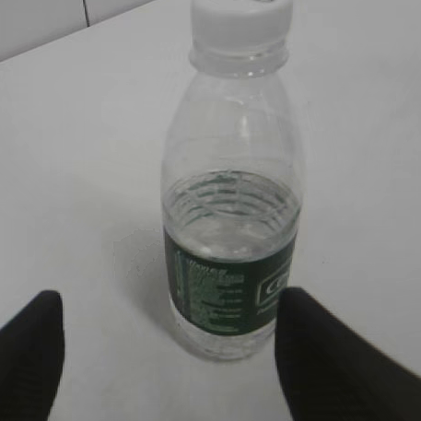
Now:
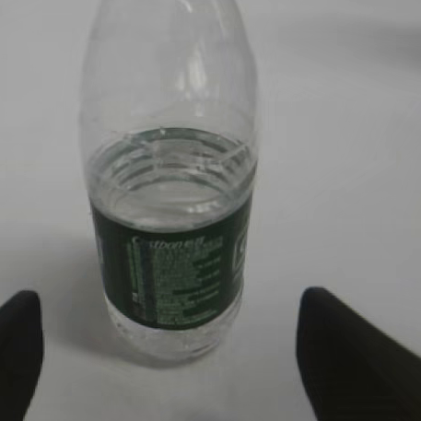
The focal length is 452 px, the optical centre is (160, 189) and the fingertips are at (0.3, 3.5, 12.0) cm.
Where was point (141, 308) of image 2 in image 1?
[181, 303]
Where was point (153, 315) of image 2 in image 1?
[188, 312]
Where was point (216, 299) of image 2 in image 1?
[238, 321]
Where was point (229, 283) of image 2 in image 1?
[253, 313]
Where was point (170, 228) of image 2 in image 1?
[204, 255]
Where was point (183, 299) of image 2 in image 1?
[209, 310]
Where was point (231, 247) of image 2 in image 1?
[254, 286]
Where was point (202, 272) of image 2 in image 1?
[224, 295]
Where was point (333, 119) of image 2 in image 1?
out of view
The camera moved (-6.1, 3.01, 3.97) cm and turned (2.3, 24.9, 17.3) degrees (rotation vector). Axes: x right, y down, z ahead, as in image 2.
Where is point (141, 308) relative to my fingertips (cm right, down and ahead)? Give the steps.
In image 1: (181, 303)
Lens distortion: small
Without the rotation = (181, 303) rotated by (-2.3, -24.9, -17.3) degrees = (18, 349)
Parallax in x = 18 - 141 = -123 px
Pixels from centre = 18 - 160 = -142 px
Depth = (focal length · move right - pixels from centre · move ahead) / parallax = (452 · (-6.1) - (-142) · 3.97) / (-123) = (-2757.2 - (-563.74)) / (-123) = -2193.46 / (-123) = 17.8 cm
Right of the camera = (x - centre x) · depth / focal length = (141 - 160) · 17.8 / 452 = -0.7 cm
Down from the camera = (y - centre y) · depth / focal length = (308 - 189) · 17.8 / 452 = 4.7 cm
Offset = (right, down, depth) - fingertips = (-0.7, 4.7, 17.8) - (0.3, 3.5, 12.0) = (-1.0, 1.2, 5.8) cm
Between the fingers? no
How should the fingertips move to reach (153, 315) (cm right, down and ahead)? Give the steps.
In image 1: (188, 312)
Lens distortion: small
Without the rotation = (188, 312) rotated by (-2.3, -24.9, -17.3) degrees = (28, 355)
Parallax in x = 28 - 153 = -125 px
Pixels from centre = 28 - 160 = -132 px
Depth = (focal length · move right - pixels from centre · move ahead) / parallax = (452 · (-6.1) - (-132) · 3.97) / (-125) = (-2757.2 - (-524.04)) / (-125) = -2233.16 / (-125) = 17.9 cm
Right of the camera = (x - centre x) · depth / focal length = (153 - 160) · 17.9 / 452 = -0.3 cm
Down from the camera = (y - centre y) · depth / focal length = (315 - 189) · 17.9 / 452 = 5.0 cm
Offset = (right, down, depth) - fingertips = (-0.3, 5.0, 17.9) - (0.3, 3.5, 12.0) = (-0.6, 1.5, 5.9) cm
Between the fingers? no
